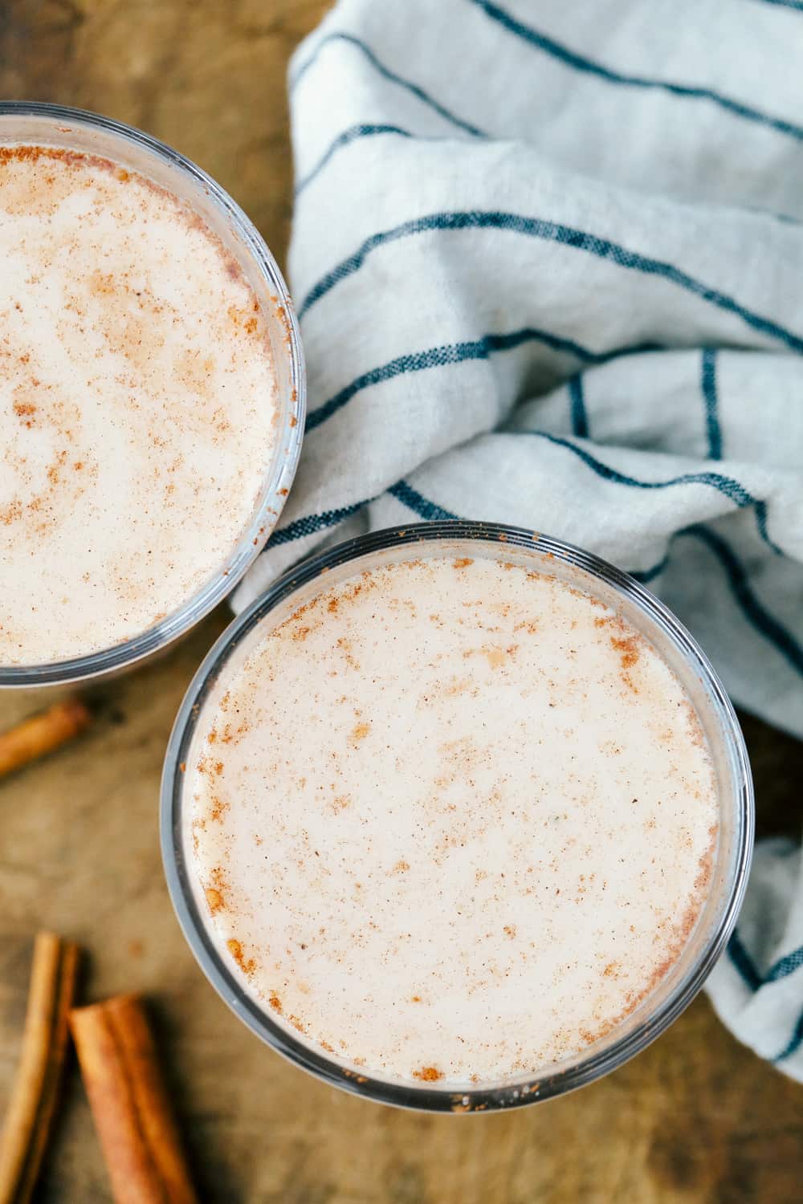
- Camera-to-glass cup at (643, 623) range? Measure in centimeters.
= 23.6
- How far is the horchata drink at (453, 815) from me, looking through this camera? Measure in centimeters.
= 23.5
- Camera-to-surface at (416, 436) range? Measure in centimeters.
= 24.6
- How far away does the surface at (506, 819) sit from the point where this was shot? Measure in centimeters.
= 23.5
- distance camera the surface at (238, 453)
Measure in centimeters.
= 23.6
